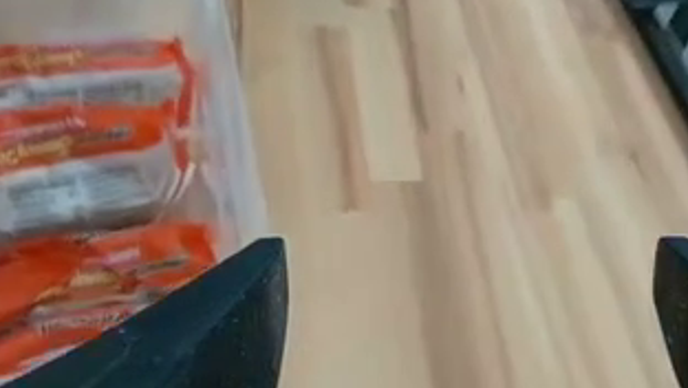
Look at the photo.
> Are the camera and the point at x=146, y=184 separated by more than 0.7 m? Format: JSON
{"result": false}
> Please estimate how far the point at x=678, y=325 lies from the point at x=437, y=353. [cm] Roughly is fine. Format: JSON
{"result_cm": 37}
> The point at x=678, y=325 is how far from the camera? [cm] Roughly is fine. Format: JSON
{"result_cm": 10}
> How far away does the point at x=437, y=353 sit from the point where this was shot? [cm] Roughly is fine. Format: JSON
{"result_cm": 45}
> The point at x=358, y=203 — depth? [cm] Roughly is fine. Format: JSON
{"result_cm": 52}
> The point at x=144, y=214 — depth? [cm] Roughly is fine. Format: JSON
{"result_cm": 41}
